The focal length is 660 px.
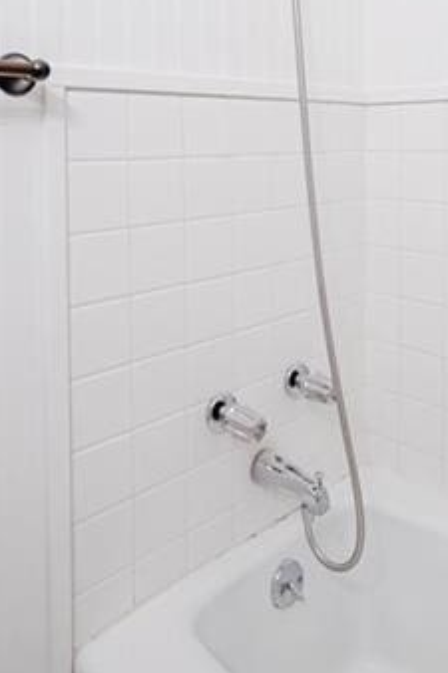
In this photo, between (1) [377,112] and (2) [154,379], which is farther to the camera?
(1) [377,112]

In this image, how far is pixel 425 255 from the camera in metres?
1.36

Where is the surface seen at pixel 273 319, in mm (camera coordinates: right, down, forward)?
(101, -42, 1296)

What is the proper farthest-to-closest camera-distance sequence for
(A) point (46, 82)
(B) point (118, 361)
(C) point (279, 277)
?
(C) point (279, 277) > (B) point (118, 361) > (A) point (46, 82)

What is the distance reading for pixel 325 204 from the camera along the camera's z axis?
134 cm

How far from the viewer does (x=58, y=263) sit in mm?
978

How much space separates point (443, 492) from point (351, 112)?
0.84 m

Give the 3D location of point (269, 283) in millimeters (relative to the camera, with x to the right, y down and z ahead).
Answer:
(92, -110, 1275)

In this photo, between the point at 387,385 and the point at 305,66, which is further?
the point at 387,385

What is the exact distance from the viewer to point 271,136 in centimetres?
121

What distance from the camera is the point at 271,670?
1310mm

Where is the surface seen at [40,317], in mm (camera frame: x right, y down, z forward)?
(-262, -36, 988)

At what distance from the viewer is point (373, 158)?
4.63 feet

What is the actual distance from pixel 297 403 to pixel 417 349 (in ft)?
0.94

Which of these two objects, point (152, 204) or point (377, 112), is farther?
point (377, 112)

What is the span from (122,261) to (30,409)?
0.83ft

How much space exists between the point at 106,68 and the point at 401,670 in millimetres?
1286

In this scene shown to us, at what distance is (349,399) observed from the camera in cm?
149

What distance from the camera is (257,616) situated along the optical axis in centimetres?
129

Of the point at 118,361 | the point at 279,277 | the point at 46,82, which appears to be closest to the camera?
the point at 46,82

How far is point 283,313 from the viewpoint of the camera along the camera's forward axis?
1312 millimetres

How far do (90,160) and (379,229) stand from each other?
2.33ft

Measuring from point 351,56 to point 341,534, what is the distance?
3.32ft
